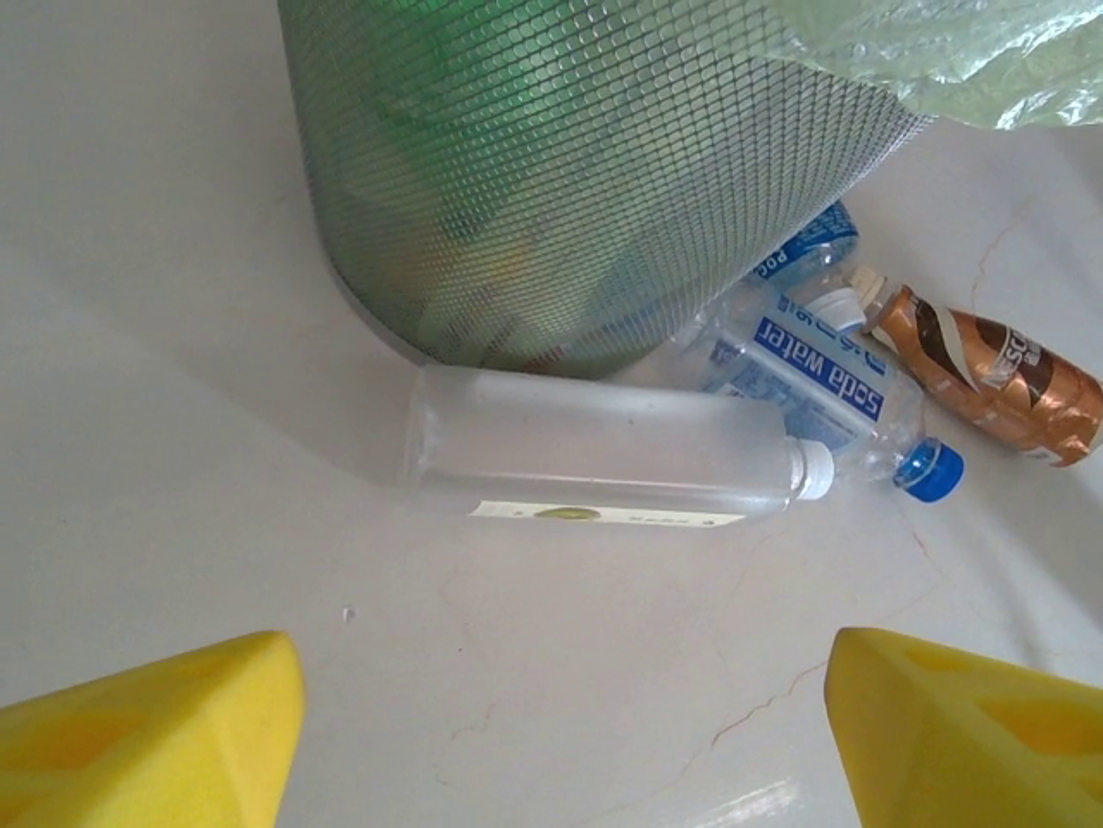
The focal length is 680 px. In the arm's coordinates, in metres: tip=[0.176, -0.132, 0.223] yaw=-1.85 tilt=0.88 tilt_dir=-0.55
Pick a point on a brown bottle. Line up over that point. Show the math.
Brown bottle: at (974, 363)
Spot straight below the gripper: (408, 682)
Error right in the picture: about 0.291 m
Error up in the picture: about 0.161 m
Picture right, in the arm's axes = (cos(yaw), sin(yaw)) = (cos(-1.85), sin(-1.85)) = (-0.276, -0.961)
Picture up, in the arm's axes = (-sin(yaw), cos(yaw)) = (0.961, -0.276)
Move = error right * picture right + error up * picture up = 0.291 * (-0.276, -0.961) + 0.161 * (0.961, -0.276) = (0.074, -0.324) m
New position = tip + move = (0.176, -0.132) + (0.074, -0.324) = (0.250, -0.456) m
Distance to move = sqrt(0.074^2 + (-0.324)^2) = 0.332 m
Lined up already (within 0.02 m)? 0.332 >= 0.02, so no
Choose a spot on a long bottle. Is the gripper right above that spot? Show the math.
Long bottle: at (504, 444)
Spot straight below the gripper: (408, 682)
Error right in the picture: about 0.030 m
Error up in the picture: about 0.095 m
Picture right, in the arm's axes = (cos(yaw), sin(yaw)) = (cos(-1.85), sin(-1.85)) = (-0.276, -0.961)
Picture up, in the arm's axes = (-sin(yaw), cos(yaw)) = (0.961, -0.276)
Move = error right * picture right + error up * picture up = 0.030 * (-0.276, -0.961) + 0.095 * (0.961, -0.276) = (0.083, -0.055) m
New position = tip + move = (0.176, -0.132) + (0.083, -0.055) = (0.259, -0.187) m
Distance to move = sqrt(0.083^2 + (-0.055)^2) = 0.100 m
Lined up (within 0.02 m)? 0.100 >= 0.02, so no
